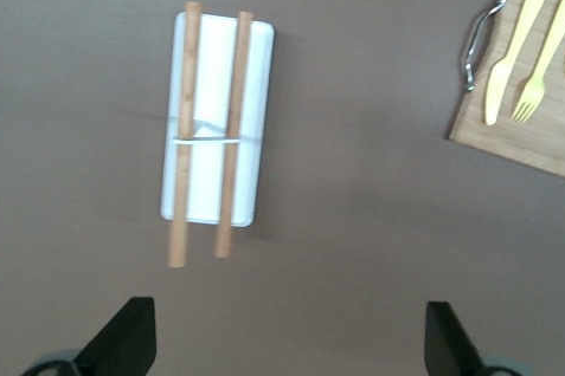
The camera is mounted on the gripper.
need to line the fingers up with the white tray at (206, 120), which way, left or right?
Left.
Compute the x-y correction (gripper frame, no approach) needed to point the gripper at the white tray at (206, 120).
Left: 111 mm, up: 70 mm.
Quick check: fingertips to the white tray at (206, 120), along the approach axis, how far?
331 mm.
